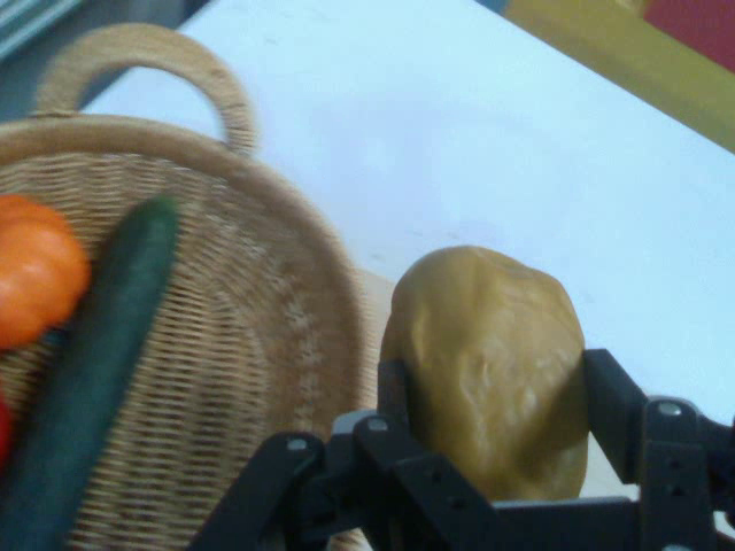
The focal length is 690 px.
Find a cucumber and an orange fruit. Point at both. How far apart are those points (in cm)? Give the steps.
Cucumber: pixel (86, 379), depth ~ 32.2 cm
Orange fruit: pixel (36, 276), depth ~ 32.1 cm
Gap across the image ~ 5.3 cm
Depth gap = 32.2 - 32.1 = 0.1 cm
Total distance = sqrt(gap across the image**2 + depth gap**2) = sqrt(5.3**2 + 0.1**2) = 5.3 cm
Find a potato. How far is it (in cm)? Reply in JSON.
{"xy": [490, 370], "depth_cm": 16.6}
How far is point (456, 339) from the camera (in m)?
0.171
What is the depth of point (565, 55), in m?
0.610
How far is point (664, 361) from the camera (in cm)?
47.8
